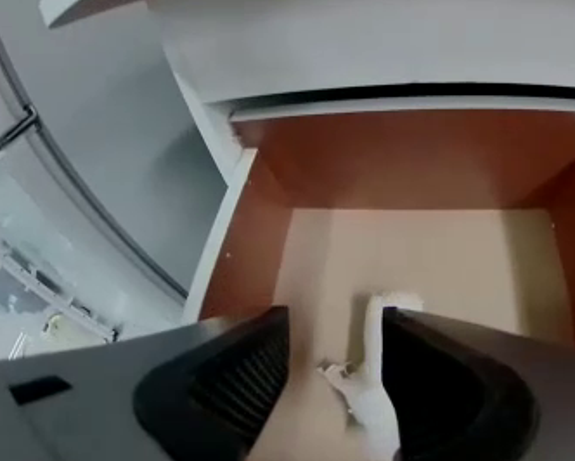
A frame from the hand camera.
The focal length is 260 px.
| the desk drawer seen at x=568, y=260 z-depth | 6.0 inches |
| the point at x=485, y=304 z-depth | 7.3 inches |
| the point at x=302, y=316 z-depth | 9.7 inches |
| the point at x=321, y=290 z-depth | 9.8 inches |
